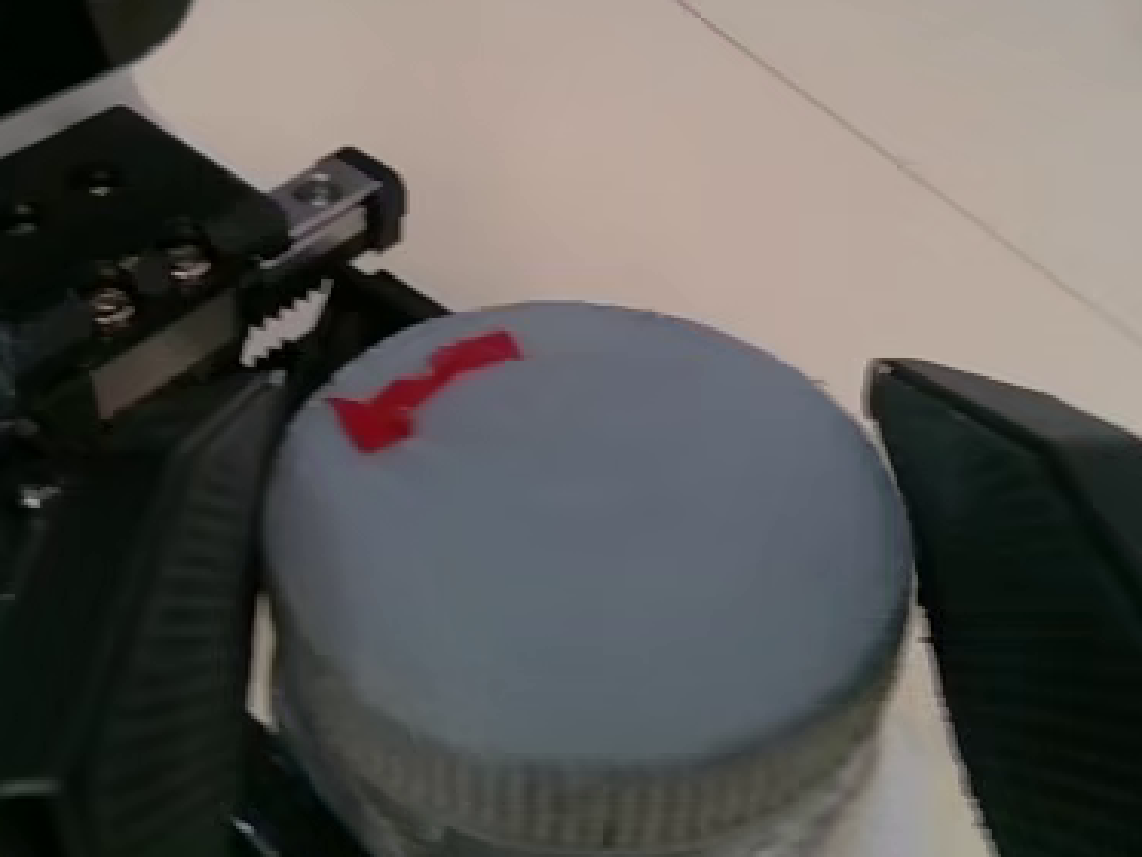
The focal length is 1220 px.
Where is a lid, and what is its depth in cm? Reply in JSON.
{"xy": [583, 558], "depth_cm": 8.5}
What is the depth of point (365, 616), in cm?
8.2
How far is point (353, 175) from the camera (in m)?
0.153
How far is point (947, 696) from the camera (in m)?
0.090
